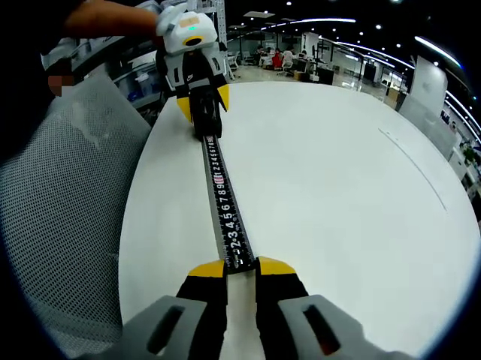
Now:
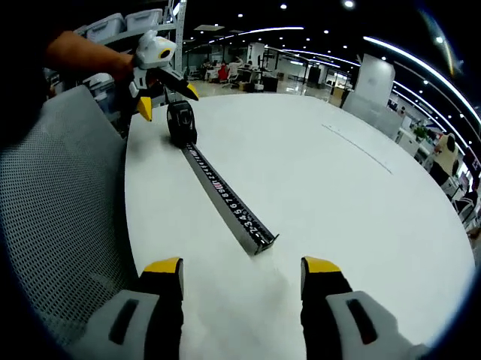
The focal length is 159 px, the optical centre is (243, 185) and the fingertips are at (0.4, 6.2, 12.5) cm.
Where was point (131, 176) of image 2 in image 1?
[141, 173]
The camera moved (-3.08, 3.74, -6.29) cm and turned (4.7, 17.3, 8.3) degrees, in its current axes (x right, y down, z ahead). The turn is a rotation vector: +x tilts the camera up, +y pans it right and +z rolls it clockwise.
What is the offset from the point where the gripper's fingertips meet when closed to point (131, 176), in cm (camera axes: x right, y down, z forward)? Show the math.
In image 1: (141, 173)
Lens distortion: significant, but it mostly cancels in the depth
Corrected for the turn = (141, 173) rotated by (-4.7, -17.3, -8.3) degrees = (54, 208)
Disparity in x = 54 - 131 = -77 px
Pixels from centre = 54 - 243 = -189 px
Depth = (focal length * move right - pixels from centre * move ahead) / disparity = (159 * (-3.08) - (-189) * (-6.29)) / (-77) = (-489.72 - 1188.81) / (-77) = -1678.53 / (-77) = 21.8 cm
Right of the camera ~ -18.6 cm
Down from the camera ~ -1.4 cm
From the fingertips = (right, down, depth) - fingertips = (-18.6, -1.4, 21.8) - (0.4, 6.2, 12.5) = (-19.0, -7.6, 9.3) cm
Would the fingertips close on that exact spot? no
